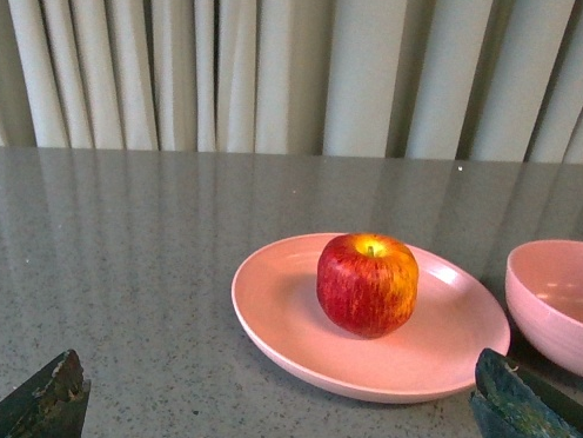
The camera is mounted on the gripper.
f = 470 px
Input: Width of the apple at <366, 283> please.
Output: ~6.6 cm
